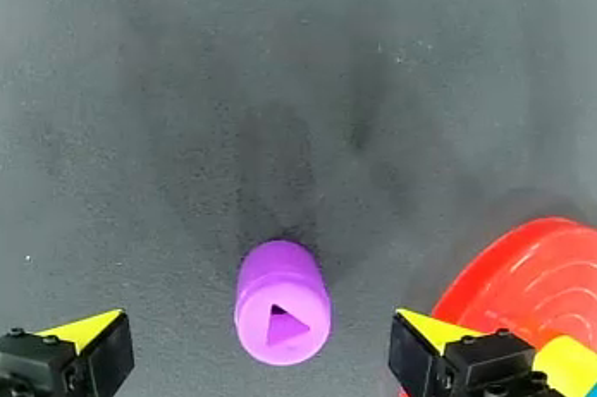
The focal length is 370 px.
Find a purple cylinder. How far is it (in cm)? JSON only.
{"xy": [281, 301], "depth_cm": 10.6}
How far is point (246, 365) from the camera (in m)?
0.159
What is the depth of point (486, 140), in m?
0.156
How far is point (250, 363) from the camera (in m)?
0.159
